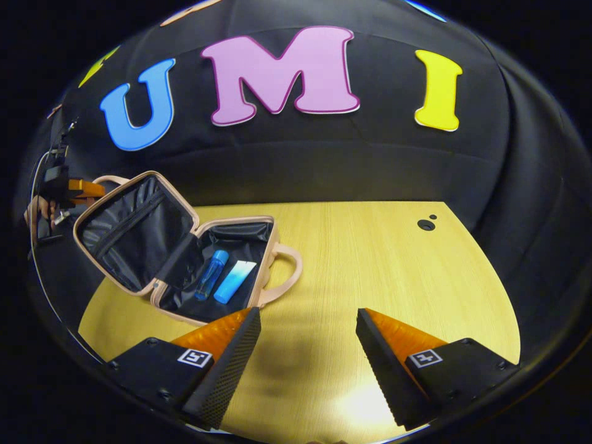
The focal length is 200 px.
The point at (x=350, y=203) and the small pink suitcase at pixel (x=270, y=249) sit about 34.9 cm from each other.
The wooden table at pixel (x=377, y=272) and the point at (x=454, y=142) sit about 49.9 cm from each other.
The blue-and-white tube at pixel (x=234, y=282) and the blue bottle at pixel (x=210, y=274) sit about 6.8 cm from each other.
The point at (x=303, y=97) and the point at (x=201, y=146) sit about 30.9 cm from each other.
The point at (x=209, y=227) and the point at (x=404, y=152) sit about 59.8 cm from each other.
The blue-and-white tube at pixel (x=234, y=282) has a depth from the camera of 38.6 cm.
